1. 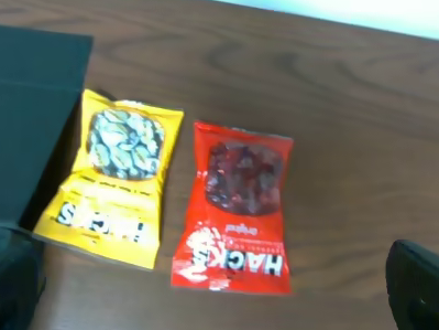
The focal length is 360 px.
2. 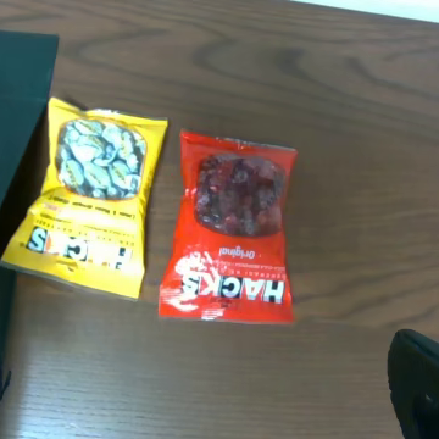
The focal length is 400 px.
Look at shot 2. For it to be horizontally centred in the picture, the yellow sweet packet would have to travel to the right.
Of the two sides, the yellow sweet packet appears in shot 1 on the left.
